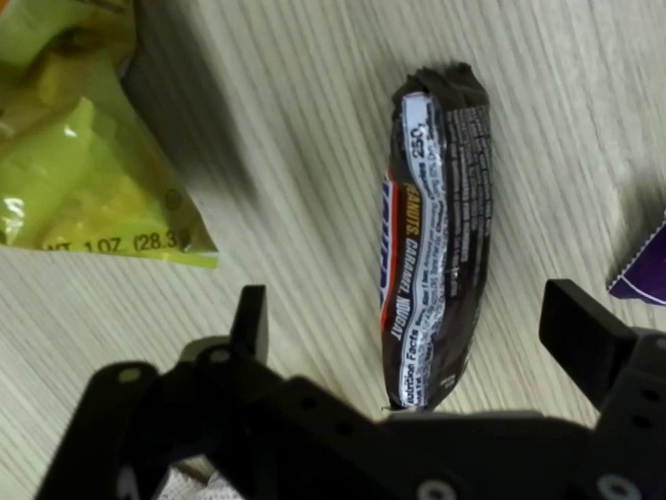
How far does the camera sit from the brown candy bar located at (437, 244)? around 16.4 cm
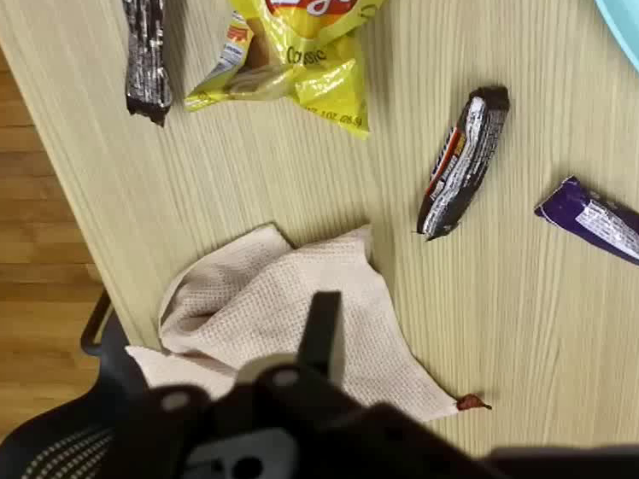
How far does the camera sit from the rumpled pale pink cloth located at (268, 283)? around 53.0 cm
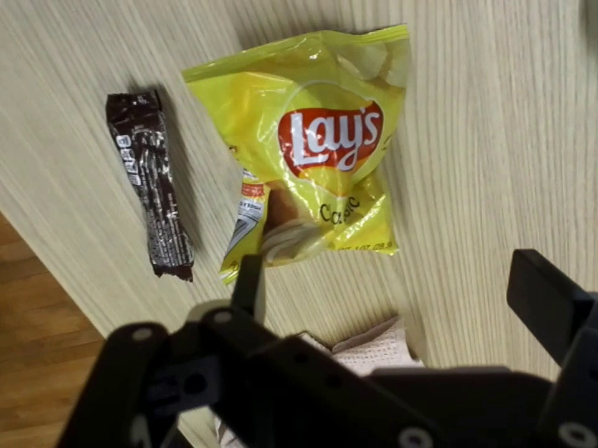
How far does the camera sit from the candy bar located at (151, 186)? around 29.6 cm
